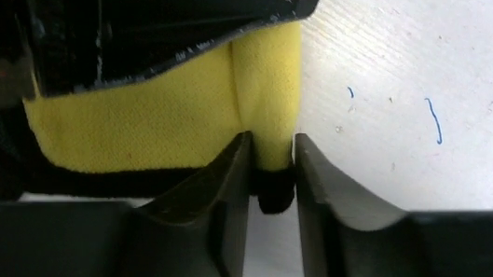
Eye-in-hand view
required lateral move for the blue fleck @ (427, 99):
right
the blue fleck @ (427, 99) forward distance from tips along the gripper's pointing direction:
1 in
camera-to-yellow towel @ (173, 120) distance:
5 in
